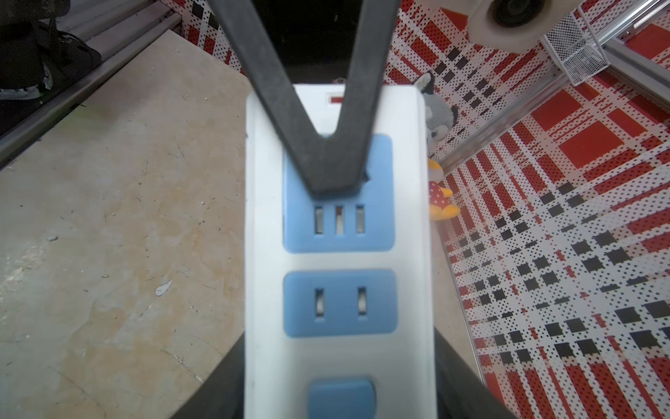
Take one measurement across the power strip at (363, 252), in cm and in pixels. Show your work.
Real size ≈ 5.8 cm
Endpoints: (245, 252), (430, 252)
Size in the image = 430 - 245 = 185 px
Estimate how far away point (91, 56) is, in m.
0.301
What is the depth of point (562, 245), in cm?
45.9
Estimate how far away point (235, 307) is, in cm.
27.0
